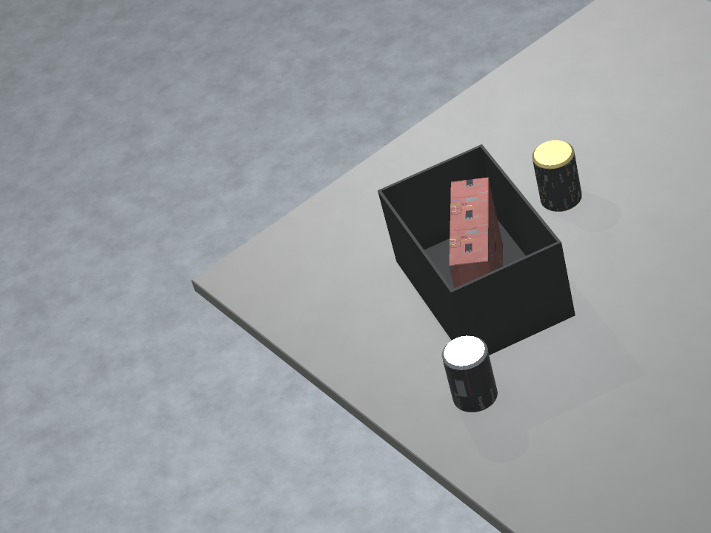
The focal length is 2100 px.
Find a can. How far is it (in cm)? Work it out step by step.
Position in the image: (469, 374)
Edge pixels: (460, 336), (479, 410)
Apparent size = √((479 − 460)² + (410 − 336)²) = 76 px
Actual size ≈ 12.5 cm
Depth = focal length × actual size / apparent size = 2100 × 12.5 / 76 = 345.4 cm
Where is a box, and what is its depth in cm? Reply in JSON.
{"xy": [473, 232], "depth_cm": 346.0}
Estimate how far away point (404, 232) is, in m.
3.51
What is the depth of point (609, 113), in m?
3.86
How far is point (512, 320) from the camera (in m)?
3.45
